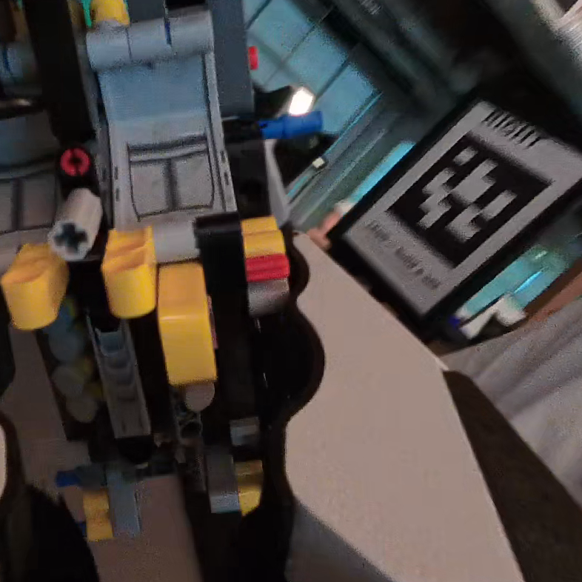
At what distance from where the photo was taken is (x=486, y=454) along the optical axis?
0.281 ft

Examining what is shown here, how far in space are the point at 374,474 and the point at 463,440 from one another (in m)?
0.015

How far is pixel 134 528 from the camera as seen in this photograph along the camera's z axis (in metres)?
0.135

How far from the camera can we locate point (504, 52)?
5.353m

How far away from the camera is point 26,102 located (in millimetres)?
100

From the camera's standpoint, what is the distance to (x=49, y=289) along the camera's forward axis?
9.6 cm

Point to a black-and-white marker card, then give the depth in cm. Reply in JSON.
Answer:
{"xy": [466, 203], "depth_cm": 87.0}

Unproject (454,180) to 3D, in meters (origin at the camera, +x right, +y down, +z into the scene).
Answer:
(0.207, -0.153, 0.895)

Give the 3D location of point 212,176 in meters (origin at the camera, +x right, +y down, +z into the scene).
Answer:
(-0.016, -0.022, 0.112)

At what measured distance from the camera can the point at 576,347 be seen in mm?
451

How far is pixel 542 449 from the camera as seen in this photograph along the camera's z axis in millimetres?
406

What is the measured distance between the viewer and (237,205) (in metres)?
0.120

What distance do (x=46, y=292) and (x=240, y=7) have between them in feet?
0.203
